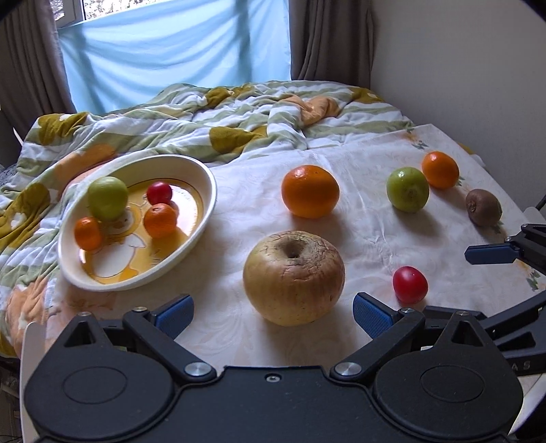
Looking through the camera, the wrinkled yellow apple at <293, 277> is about 150 millimetres away.
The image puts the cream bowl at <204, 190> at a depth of 265 millimetres.
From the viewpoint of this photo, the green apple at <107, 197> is 234 millimetres away.
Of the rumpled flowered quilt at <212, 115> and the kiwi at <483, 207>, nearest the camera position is the kiwi.
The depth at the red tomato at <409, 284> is 184 millimetres.
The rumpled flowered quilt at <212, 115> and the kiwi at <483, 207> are 914 millimetres apart.
